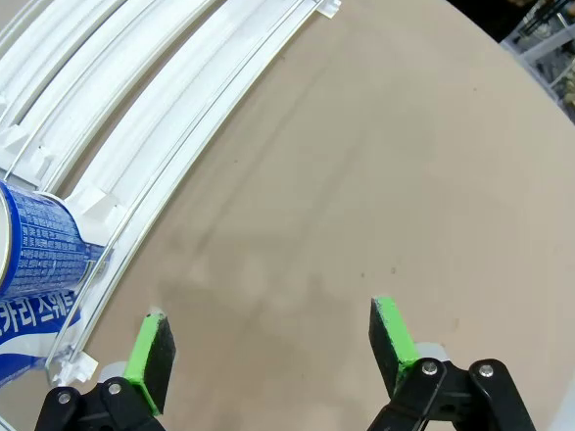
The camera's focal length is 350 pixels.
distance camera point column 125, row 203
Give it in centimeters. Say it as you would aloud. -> Twenty-three centimetres.
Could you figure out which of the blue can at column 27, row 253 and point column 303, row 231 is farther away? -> Point column 303, row 231.
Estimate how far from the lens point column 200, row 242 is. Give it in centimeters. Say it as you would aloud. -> Twenty-five centimetres.
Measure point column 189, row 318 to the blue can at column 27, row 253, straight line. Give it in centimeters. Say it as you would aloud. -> Fourteen centimetres.
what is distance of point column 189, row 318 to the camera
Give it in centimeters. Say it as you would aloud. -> Twenty-four centimetres.
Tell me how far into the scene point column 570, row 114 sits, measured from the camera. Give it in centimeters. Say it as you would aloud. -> One hundred forty-eight centimetres.
